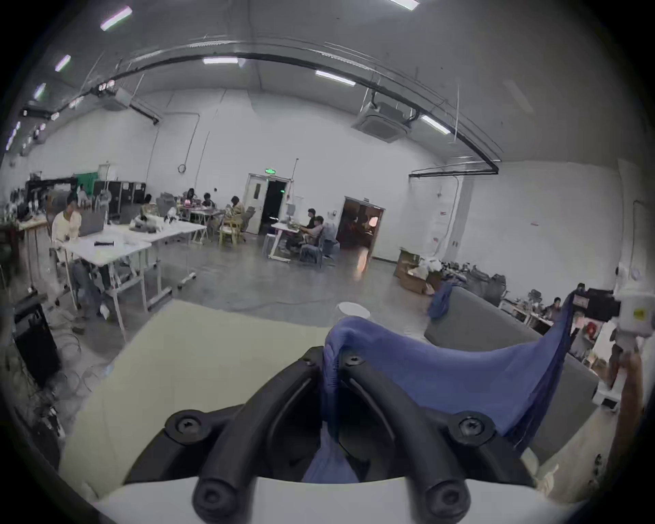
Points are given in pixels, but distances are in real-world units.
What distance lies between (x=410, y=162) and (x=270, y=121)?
5.633 m

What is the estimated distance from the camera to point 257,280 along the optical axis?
9.892ft

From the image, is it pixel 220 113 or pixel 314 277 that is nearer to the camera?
pixel 314 277

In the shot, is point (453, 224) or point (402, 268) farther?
point (453, 224)

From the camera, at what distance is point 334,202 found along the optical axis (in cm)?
682.3

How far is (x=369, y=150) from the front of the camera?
255.17 inches

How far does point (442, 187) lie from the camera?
7319mm

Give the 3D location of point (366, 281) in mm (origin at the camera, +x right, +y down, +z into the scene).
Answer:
(937, 467, 4585)

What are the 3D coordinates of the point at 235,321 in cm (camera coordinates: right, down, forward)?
(-58.4, 37.3, 111.2)

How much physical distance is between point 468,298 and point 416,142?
317.40 inches

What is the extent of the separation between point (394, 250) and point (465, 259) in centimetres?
305.2

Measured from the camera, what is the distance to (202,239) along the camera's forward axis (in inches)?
172.91

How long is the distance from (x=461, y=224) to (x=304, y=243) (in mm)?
6526

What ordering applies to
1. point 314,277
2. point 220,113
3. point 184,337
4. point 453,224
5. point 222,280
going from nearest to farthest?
1. point 184,337
2. point 222,280
3. point 314,277
4. point 220,113
5. point 453,224

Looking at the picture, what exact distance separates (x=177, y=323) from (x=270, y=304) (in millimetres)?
1570

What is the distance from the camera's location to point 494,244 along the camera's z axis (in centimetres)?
532.6

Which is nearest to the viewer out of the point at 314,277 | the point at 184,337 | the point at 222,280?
the point at 184,337

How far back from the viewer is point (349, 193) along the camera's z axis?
6.824 m

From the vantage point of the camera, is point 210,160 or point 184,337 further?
point 210,160

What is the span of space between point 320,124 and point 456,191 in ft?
19.532

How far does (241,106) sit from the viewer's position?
16.734 ft

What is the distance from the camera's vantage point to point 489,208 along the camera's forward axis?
5.588 metres

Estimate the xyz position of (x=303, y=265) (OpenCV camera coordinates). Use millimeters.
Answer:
(-571, 72, 4582)
